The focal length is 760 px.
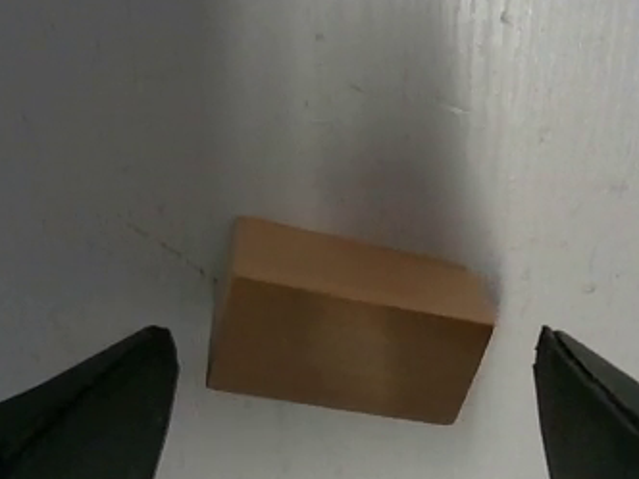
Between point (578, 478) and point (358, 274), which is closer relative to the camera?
point (578, 478)

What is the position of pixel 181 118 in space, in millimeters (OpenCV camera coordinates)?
(-25, -22, 141)

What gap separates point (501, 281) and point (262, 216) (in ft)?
0.176

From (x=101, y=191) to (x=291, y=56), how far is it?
44 millimetres

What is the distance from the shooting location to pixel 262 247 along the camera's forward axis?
140 millimetres

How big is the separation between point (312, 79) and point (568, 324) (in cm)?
8.1

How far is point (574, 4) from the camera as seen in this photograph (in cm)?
13.7

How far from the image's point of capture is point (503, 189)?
152mm

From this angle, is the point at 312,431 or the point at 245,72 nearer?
the point at 245,72

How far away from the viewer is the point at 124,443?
12.4 centimetres

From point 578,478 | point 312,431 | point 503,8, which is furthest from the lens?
point 312,431

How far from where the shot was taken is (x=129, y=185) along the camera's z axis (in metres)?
0.146

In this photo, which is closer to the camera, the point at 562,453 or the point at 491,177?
the point at 562,453

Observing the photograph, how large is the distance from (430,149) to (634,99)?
4.2 cm

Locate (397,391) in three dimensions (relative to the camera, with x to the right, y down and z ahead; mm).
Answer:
(15, 29, 141)

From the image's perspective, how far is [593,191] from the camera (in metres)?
0.154

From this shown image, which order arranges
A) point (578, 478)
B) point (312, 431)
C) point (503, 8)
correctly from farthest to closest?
point (312, 431), point (503, 8), point (578, 478)

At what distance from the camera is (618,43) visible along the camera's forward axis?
14.0cm

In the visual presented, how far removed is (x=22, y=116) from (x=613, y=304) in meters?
0.128

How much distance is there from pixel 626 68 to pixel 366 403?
0.082 meters

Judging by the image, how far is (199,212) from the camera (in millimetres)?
149

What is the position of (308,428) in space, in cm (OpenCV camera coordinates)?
(-0.2, 4.4, 17.5)

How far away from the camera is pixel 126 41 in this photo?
0.134m
